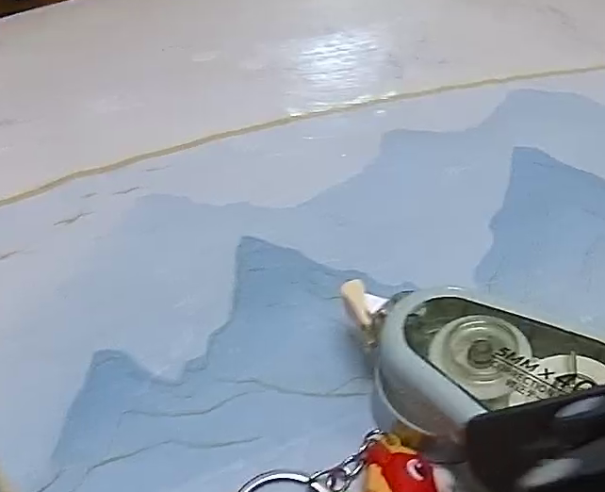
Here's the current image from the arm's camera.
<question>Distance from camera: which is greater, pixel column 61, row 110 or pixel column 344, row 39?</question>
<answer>Looks like pixel column 344, row 39.</answer>
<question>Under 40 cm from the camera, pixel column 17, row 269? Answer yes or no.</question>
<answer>yes</answer>
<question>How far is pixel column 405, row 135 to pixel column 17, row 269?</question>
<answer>~16.9 cm</answer>
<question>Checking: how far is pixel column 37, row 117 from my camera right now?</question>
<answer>30.6 cm from the camera.</answer>
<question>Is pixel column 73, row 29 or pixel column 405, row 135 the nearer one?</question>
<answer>Closer: pixel column 405, row 135</answer>
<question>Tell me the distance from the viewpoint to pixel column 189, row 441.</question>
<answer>I'd say 19.0 cm.</answer>
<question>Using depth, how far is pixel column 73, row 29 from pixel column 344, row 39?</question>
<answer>Roughly 14.9 cm.</answer>
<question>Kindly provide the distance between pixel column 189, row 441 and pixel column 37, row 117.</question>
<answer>Roughly 18.7 cm in a straight line.</answer>
